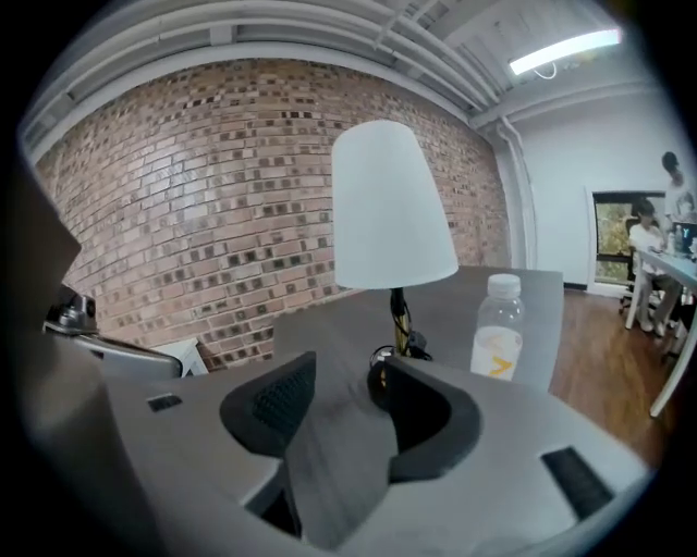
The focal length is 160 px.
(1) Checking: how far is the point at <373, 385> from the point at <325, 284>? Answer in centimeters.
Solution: 59.3 centimeters
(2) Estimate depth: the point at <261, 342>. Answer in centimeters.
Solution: 68.9 centimeters
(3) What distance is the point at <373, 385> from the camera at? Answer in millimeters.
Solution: 248 millimeters
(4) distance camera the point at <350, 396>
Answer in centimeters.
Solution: 25.2 centimeters
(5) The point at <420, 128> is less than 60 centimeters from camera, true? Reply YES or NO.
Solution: NO
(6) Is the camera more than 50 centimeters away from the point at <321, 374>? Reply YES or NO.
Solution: NO
